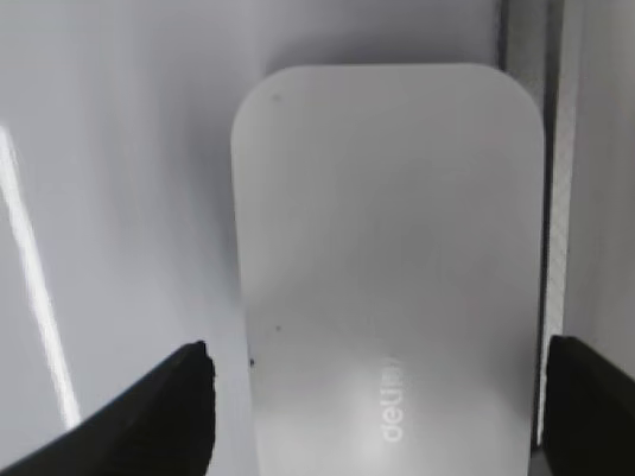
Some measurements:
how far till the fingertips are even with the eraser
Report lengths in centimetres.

0.7cm

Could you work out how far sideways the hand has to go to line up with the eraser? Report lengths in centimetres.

0.3cm right

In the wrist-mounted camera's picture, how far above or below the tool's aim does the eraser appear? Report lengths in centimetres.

1.4cm up

